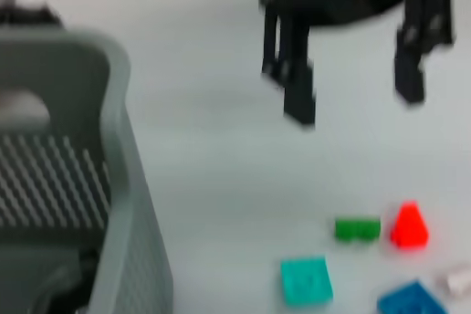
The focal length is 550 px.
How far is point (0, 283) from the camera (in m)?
0.428
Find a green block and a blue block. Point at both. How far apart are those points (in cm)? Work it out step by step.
Green block: at (350, 228), depth ≈ 40.7 cm
Blue block: at (409, 309), depth ≈ 36.2 cm
Offset across the image ≈ 5.8 cm
Depth offset = 40.7 - 36.2 = 4.5 cm
Total distance = √(offset across the image² + depth offset²) = √(5.8² + 4.5²) = 7.3 cm
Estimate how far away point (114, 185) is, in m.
0.257
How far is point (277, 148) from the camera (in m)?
0.486
